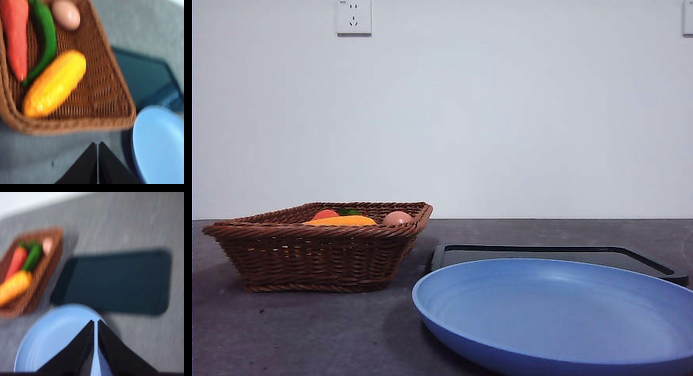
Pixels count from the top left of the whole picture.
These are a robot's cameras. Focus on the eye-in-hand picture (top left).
From the fingertips, the distance to the green pepper at (x=45, y=35) comes to 0.274 m.
The side-to-side move that centers the gripper on the orange-yellow corn at (x=54, y=83) is 0.057 m to the left.
To bring the jaws onto the red-orange carrot at (x=15, y=27) vertically in the wrist view, the gripper should travel 0.045 m up.
